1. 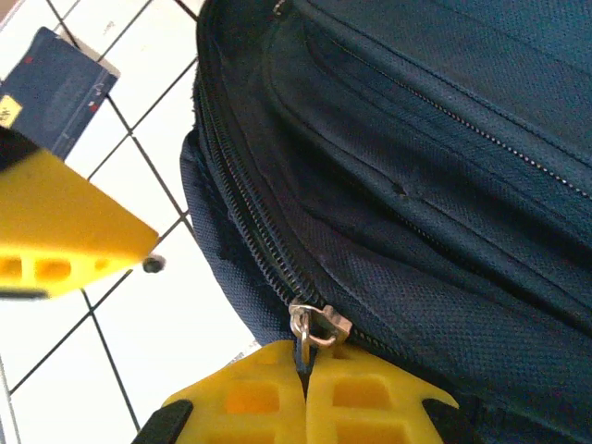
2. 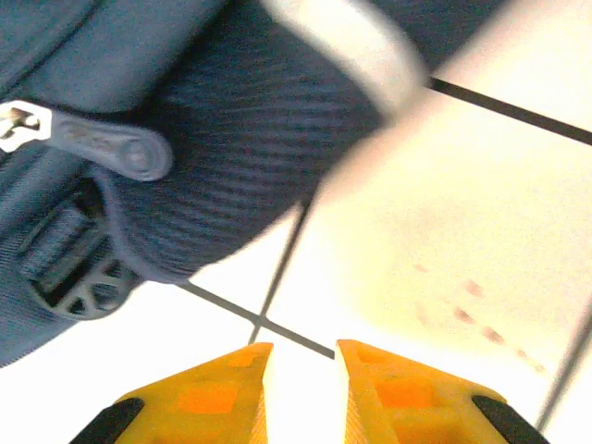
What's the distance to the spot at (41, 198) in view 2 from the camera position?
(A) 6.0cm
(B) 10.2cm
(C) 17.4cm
(B) 10.2cm
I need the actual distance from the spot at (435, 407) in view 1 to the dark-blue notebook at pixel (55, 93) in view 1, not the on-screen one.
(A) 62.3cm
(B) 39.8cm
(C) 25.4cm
(B) 39.8cm
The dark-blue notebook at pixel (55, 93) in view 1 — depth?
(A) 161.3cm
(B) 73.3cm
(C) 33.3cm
(C) 33.3cm
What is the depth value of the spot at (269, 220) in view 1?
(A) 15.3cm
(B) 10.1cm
(B) 10.1cm
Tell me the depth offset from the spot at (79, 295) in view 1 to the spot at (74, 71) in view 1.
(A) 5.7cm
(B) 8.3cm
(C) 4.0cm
(A) 5.7cm
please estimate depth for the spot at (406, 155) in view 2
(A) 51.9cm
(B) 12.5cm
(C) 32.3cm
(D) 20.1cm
(B) 12.5cm
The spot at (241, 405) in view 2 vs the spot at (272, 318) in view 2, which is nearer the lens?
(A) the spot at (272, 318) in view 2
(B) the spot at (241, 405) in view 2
(B) the spot at (241, 405) in view 2
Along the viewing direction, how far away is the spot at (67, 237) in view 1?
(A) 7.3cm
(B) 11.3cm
(B) 11.3cm
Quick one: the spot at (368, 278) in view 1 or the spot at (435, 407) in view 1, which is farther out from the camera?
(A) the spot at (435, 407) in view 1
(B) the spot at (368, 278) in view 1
(B) the spot at (368, 278) in view 1
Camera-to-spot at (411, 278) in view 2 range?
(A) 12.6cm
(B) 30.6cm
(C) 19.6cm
(A) 12.6cm
